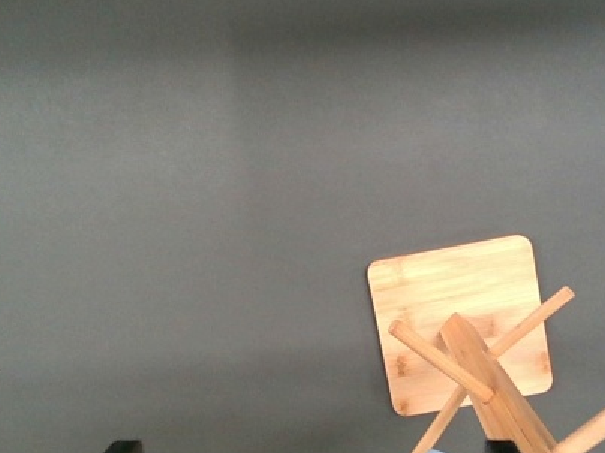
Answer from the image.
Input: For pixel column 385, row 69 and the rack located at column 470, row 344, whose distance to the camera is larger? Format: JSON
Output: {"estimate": "pixel column 385, row 69"}
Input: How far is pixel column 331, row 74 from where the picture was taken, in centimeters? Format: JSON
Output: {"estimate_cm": 57.2}
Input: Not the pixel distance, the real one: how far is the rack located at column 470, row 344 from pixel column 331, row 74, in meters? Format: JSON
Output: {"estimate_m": 0.290}
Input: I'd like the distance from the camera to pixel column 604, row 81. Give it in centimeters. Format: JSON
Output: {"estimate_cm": 54.3}
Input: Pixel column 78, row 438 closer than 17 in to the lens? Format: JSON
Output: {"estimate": false}
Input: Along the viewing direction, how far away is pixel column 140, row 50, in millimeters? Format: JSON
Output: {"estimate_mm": 592}
